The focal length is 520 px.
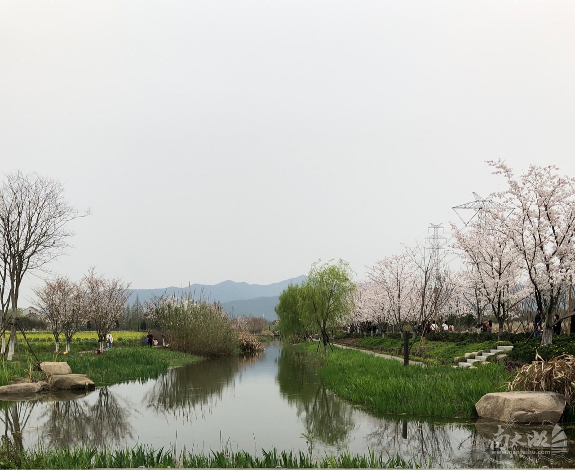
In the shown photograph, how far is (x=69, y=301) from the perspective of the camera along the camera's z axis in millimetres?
26516

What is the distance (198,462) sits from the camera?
6273mm

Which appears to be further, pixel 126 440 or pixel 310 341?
pixel 310 341

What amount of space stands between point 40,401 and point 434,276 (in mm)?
22644

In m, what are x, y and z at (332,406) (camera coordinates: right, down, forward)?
(1.03, 3.92, 11.87)

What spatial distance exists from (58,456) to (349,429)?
4.88 meters

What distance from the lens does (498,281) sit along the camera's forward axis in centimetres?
2089

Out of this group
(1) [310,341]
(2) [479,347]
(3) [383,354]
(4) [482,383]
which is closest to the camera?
(4) [482,383]

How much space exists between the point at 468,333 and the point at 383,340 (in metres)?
8.02

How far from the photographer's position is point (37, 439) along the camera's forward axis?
866 centimetres

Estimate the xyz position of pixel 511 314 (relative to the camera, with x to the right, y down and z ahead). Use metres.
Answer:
(13.04, 4.64, 30.17)

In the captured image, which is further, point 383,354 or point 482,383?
point 383,354

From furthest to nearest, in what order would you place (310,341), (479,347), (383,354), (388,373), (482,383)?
(310,341)
(383,354)
(479,347)
(388,373)
(482,383)

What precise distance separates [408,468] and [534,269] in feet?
34.6

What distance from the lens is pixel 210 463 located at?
6.45m

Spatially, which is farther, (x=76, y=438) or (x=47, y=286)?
(x=47, y=286)

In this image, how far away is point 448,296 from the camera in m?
26.5

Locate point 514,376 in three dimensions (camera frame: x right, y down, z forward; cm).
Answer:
(469, 293, 1070)

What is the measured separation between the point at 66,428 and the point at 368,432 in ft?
18.3

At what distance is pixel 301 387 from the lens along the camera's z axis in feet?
52.0

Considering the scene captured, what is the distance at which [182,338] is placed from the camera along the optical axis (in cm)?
2870

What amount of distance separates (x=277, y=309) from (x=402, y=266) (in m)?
11.2

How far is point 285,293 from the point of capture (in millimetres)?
40406
